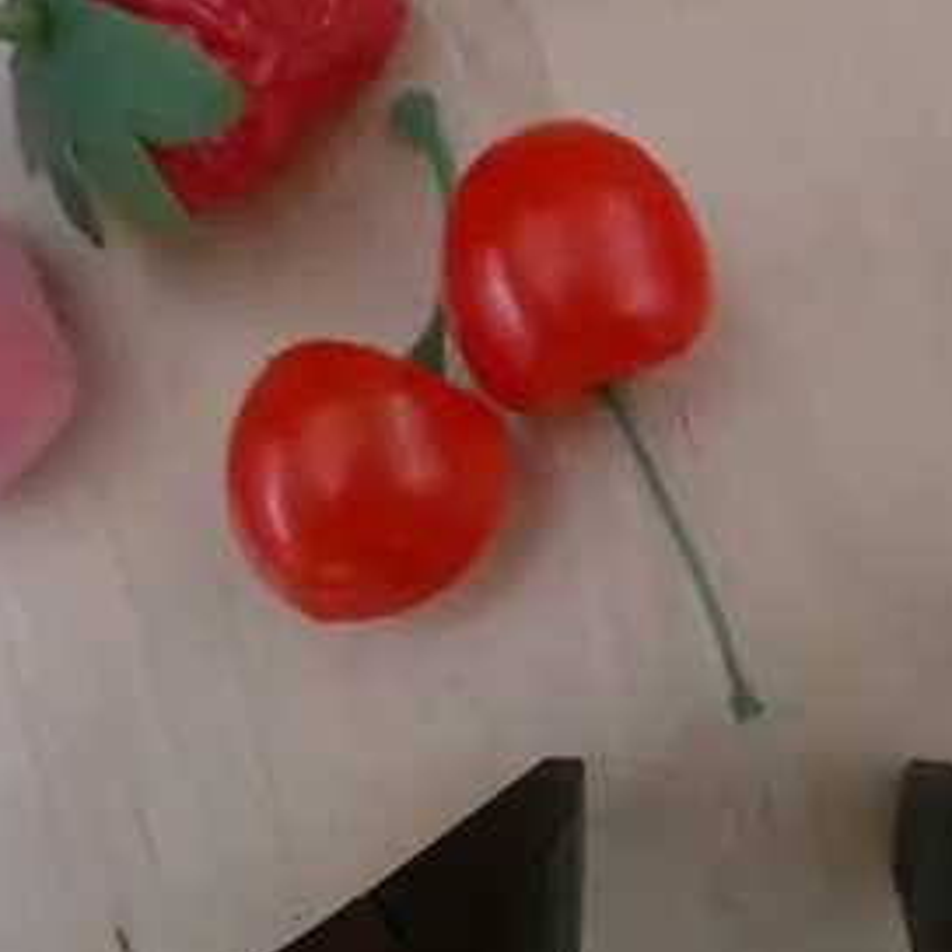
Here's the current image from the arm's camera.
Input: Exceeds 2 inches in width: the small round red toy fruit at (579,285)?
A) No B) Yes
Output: A) No
